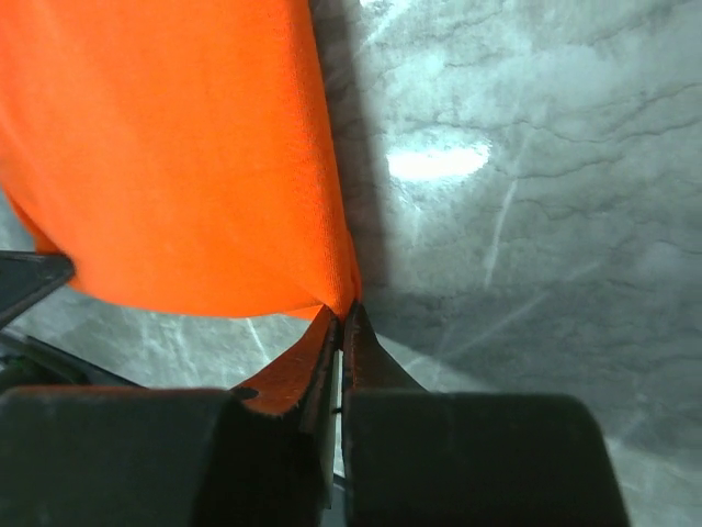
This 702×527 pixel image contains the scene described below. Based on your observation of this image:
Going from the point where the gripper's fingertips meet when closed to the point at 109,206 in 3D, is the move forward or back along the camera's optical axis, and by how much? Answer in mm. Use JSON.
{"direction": "forward", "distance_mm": 40}

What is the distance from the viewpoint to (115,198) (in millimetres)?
184

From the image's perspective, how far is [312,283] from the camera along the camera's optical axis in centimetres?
14.2

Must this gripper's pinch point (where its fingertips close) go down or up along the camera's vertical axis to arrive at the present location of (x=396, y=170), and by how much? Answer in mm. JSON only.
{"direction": "up", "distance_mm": 43}

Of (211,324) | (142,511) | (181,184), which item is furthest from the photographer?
(211,324)

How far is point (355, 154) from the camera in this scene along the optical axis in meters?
0.122

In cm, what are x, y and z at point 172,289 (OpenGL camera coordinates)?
(-8.4, -1.3, -19.3)

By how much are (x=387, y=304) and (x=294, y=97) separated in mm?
69

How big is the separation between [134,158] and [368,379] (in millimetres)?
135

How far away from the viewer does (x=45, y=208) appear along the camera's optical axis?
22.4 centimetres

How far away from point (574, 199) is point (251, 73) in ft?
0.292

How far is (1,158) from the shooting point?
0.734 ft

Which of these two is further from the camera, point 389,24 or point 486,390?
point 486,390

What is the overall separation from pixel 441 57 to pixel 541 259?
0.176ft

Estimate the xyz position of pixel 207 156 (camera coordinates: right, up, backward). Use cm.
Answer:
(-5.1, 3.5, -14.3)

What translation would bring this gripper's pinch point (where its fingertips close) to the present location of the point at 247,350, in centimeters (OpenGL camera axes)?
(-4.8, -2.4, -5.4)

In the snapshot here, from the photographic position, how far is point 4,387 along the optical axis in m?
0.391

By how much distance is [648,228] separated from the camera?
0.298ft

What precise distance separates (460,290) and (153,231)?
0.428 feet

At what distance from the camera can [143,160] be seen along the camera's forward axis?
0.162 m

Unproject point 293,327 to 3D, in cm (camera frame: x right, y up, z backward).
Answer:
(-2.7, -2.7, -17.6)

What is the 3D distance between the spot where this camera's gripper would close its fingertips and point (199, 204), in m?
0.067

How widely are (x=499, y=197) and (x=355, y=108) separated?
4.4 cm

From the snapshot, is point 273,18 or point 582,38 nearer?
point 582,38

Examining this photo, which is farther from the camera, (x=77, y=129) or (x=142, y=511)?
(x=77, y=129)

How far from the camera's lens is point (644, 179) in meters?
0.087

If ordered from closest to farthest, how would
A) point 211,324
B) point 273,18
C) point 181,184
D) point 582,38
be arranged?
point 582,38 < point 273,18 < point 181,184 < point 211,324
